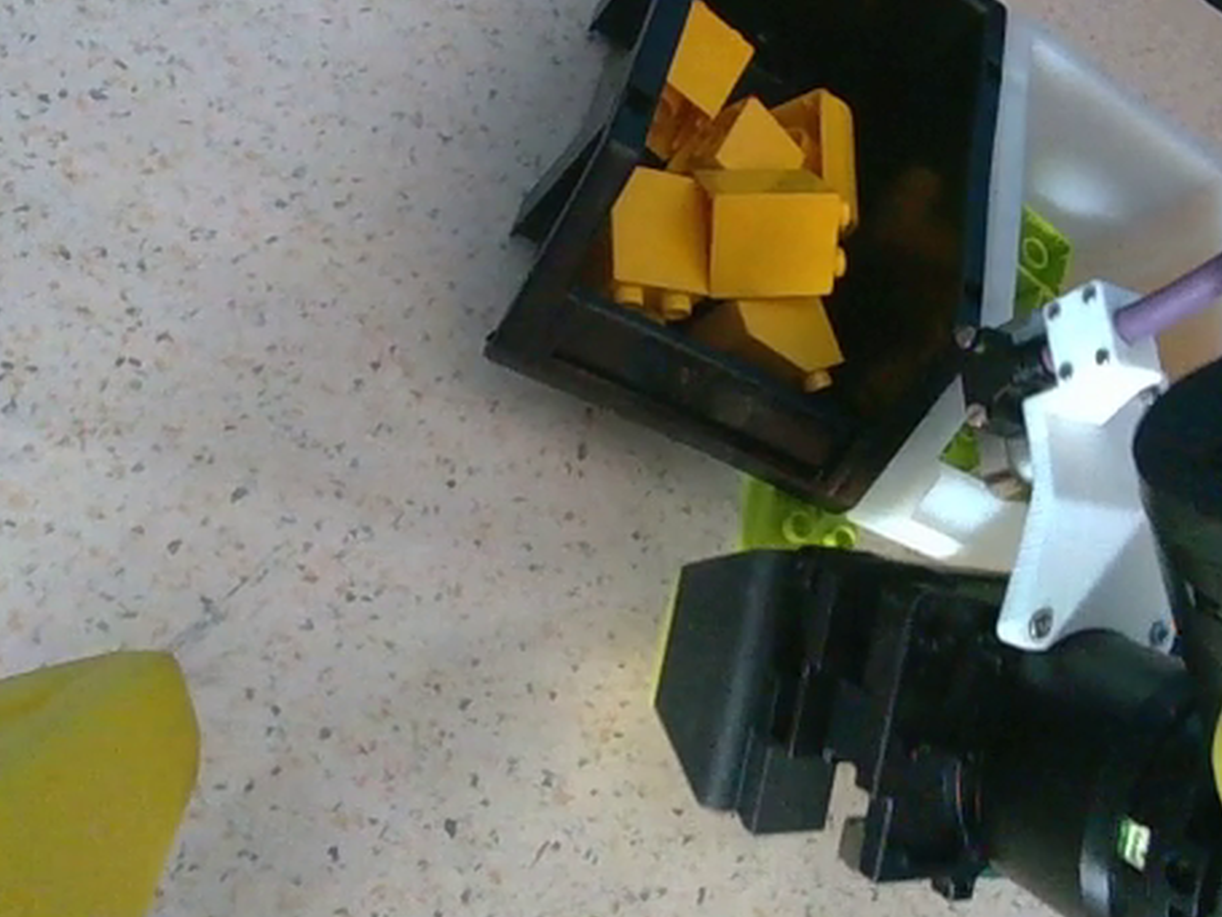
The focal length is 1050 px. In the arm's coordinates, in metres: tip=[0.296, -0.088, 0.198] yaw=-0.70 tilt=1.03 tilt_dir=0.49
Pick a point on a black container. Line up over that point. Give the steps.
Black container: at (891, 9)
Where the gripper would land: (277, 774)
Offset right in the picture ≈ 0.150 m
Offset up in the picture ≈ 0.246 m
Picture right, in the arm's axes = (cos(yaw), sin(yaw)) = (cos(-0.70), sin(-0.70)) = (0.765, -0.644)
Picture up, in the arm's axes = (-sin(yaw), cos(yaw)) = (0.644, 0.765)
Move = offset right × picture right + offset up × picture up = 0.150 × (0.765, -0.644) + 0.246 × (0.644, 0.765) = (0.273, 0.092) m
Goal = tip + move = (0.296, -0.088) + (0.273, 0.092) = (0.569, 0.004) m
Distance to move = √(0.273² + 0.092²) = 0.288 m
Lined up to begin with (within 0.02 m)? 0.288 ≥ 0.02, so no
